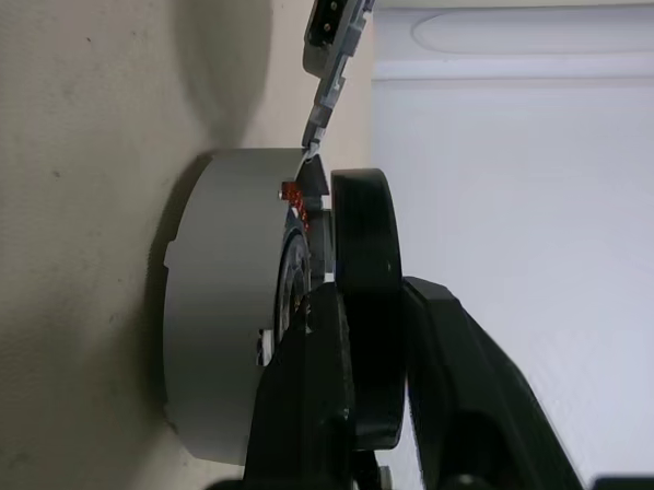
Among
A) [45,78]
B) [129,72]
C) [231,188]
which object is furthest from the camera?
[231,188]

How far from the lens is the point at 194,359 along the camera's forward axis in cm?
10.0

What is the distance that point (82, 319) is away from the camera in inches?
3.15

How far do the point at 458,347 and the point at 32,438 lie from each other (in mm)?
72

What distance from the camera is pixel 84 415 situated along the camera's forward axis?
0.082 metres

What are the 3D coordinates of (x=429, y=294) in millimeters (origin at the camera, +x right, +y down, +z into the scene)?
(20, 10, 84)

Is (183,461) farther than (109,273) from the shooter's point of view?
Yes

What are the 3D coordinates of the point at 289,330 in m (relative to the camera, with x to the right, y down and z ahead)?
(-0.007, 0.016, 0.081)

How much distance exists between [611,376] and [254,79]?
30.99 inches

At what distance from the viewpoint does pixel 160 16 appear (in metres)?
0.101

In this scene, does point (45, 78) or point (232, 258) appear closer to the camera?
point (45, 78)

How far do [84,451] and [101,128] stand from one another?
6.3 cm

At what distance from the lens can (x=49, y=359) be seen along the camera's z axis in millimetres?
73

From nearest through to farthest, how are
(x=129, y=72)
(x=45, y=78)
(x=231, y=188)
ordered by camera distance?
1. (x=45, y=78)
2. (x=129, y=72)
3. (x=231, y=188)

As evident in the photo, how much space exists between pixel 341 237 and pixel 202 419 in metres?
0.056

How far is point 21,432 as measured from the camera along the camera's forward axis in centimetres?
6.8

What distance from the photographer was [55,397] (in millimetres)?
75

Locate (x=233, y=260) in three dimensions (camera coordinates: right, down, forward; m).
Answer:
(-0.022, 0.004, 0.103)

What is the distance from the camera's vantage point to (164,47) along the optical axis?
10.4cm

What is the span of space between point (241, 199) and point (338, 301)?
0.141 feet

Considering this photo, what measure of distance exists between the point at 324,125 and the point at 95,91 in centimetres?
7.1

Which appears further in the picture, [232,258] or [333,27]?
[333,27]

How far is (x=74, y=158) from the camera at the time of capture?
76mm
